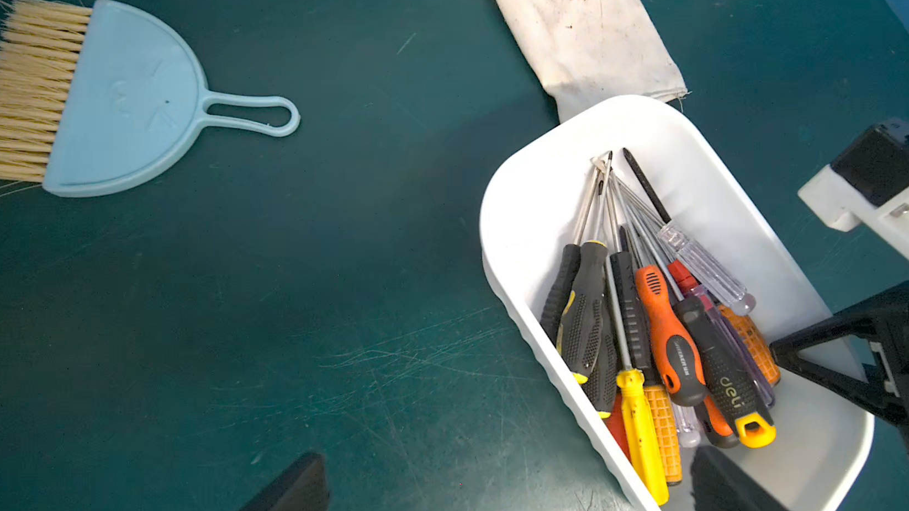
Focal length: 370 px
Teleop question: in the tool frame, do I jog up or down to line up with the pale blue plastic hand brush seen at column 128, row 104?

up

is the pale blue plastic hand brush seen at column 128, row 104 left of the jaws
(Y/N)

Y.

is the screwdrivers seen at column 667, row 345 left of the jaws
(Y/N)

N.

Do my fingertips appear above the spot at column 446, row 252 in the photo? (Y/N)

N.

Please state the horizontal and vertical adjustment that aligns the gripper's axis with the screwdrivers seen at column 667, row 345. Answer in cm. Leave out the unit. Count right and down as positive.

9.8, 7.6

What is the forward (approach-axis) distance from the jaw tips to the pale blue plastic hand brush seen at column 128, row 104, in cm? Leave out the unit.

16.2

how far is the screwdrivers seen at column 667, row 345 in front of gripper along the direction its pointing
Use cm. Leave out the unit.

11.4

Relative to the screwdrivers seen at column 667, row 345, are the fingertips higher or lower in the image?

Lower.

